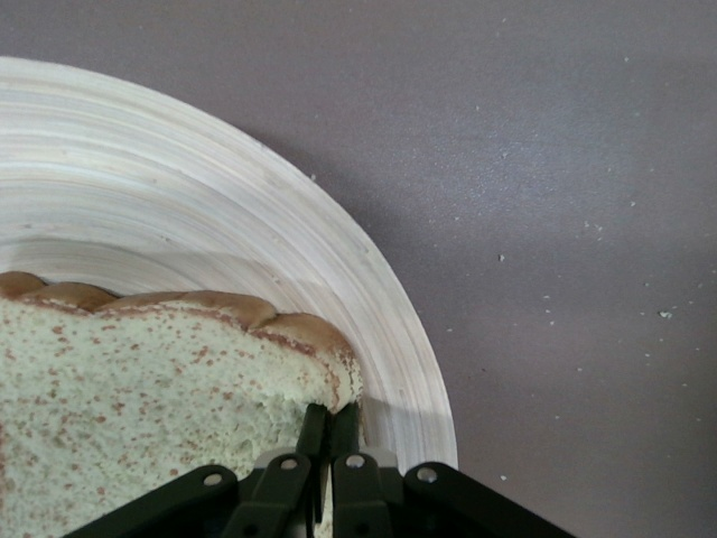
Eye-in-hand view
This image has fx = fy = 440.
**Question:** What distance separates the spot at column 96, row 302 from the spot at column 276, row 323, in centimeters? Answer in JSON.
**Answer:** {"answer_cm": 6.4}

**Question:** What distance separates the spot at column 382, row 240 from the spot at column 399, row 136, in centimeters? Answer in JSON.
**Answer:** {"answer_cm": 4.4}

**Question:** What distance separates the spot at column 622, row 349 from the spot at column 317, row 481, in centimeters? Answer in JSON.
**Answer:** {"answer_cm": 15.6}

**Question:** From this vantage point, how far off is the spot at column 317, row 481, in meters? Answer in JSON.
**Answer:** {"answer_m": 0.126}

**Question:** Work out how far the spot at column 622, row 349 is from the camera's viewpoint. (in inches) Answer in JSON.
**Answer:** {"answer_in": 7.9}

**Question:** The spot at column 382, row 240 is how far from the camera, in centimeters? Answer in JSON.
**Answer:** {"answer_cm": 18.5}

